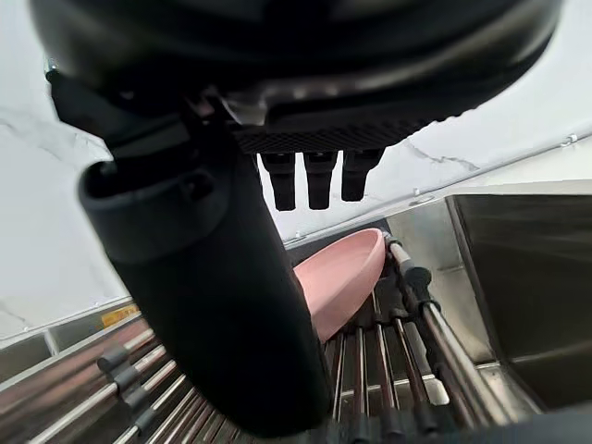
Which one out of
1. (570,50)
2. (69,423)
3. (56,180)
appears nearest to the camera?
(69,423)

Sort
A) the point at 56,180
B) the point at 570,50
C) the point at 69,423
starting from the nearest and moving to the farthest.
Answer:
the point at 69,423 < the point at 570,50 < the point at 56,180

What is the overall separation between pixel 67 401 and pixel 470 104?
29.3cm

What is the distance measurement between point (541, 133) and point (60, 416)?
2.017 ft

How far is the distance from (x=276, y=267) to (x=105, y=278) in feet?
2.206

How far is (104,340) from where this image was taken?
247 millimetres

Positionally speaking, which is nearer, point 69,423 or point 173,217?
point 173,217

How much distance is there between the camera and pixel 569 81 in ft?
1.259

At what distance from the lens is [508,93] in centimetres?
40.1

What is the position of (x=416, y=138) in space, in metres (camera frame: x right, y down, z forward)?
(0.183, -0.134, 0.435)

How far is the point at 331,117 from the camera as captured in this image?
2.38 inches

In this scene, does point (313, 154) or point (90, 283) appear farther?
point (90, 283)

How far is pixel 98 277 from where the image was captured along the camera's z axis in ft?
1.950

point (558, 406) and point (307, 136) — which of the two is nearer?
point (307, 136)

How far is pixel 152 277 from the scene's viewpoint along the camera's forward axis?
5.3cm

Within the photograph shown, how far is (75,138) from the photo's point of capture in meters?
0.569

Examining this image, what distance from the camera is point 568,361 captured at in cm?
18.5

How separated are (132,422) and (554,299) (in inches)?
11.66

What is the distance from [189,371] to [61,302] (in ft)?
2.524

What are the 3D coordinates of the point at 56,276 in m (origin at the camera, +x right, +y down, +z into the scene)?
(-0.536, 0.115, 0.617)

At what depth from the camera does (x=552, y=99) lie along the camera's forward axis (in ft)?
1.281

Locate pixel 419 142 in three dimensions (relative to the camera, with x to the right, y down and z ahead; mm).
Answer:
(187, -127, 435)

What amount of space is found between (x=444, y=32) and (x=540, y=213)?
0.158 meters
